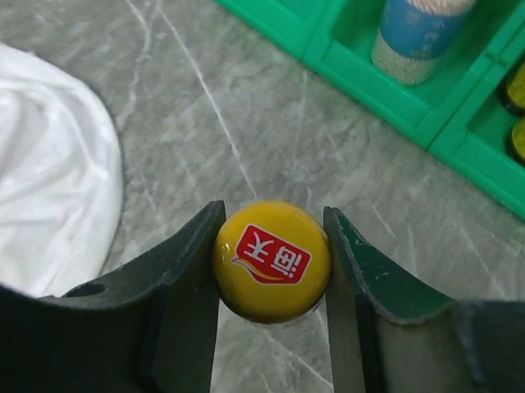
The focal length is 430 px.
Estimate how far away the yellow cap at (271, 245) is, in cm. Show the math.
Real size ≈ 3.3 cm
Edge pixels: (271, 202), (271, 322)
Apparent size = 322 - 202 = 120 px
Depth = focal length × real size / apparent size = 430 × 3.3 / 120 = 11.8 cm
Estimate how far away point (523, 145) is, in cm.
32.0
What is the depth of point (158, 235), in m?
0.316
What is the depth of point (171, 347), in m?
0.075
